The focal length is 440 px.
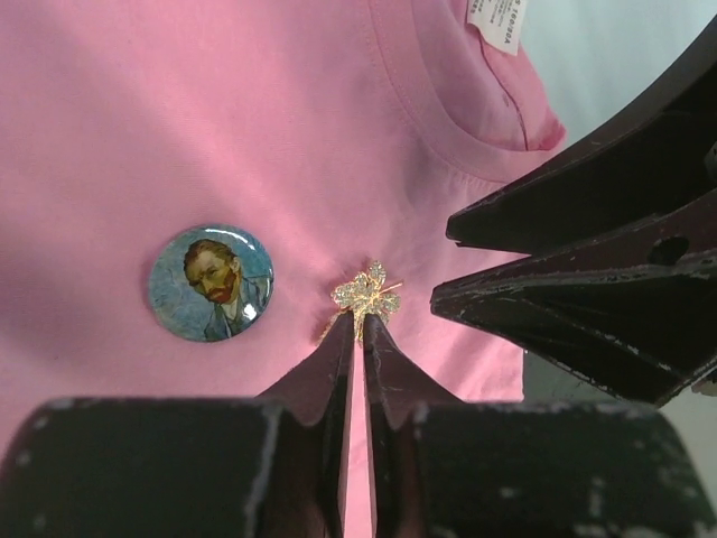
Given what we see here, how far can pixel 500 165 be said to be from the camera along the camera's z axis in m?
0.22

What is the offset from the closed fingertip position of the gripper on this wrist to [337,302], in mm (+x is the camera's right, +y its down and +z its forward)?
(-9, -5, 35)

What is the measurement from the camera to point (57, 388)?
0.14m

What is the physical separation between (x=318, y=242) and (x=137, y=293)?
6.9 centimetres

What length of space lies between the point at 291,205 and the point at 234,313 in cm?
4.6

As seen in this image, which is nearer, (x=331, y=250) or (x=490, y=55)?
(x=331, y=250)

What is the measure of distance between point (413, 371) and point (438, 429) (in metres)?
0.06

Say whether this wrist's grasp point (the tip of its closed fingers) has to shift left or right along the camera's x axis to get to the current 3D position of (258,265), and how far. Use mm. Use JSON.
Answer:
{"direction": "left", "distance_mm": 37}

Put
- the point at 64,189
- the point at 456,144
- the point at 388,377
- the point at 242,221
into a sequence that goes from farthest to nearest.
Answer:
the point at 456,144 → the point at 242,221 → the point at 64,189 → the point at 388,377

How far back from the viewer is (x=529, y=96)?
0.22m

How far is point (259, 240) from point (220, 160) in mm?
32

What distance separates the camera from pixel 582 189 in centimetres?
15.5

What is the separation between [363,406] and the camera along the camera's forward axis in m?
0.20

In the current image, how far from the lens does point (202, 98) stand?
146 millimetres

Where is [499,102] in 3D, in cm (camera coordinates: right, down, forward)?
(6.6, -8.2, 20.9)

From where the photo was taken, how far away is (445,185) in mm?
206

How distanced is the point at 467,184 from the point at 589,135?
6.6 cm

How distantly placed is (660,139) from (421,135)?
91mm

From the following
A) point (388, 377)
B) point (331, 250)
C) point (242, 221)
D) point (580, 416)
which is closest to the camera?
point (580, 416)

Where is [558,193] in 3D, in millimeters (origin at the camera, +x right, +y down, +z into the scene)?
(71, -29, 159)

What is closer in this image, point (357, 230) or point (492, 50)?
point (357, 230)

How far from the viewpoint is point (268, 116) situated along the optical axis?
0.16m

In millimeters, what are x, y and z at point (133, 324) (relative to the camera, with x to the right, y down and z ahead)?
(-77, 18, 147)

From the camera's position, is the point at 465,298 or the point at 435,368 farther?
the point at 435,368

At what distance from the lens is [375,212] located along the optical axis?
7.43 inches

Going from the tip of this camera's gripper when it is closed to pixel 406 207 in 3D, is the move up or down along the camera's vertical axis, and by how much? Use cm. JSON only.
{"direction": "up", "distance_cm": 4.7}

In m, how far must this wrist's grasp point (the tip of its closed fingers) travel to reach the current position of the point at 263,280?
0.04
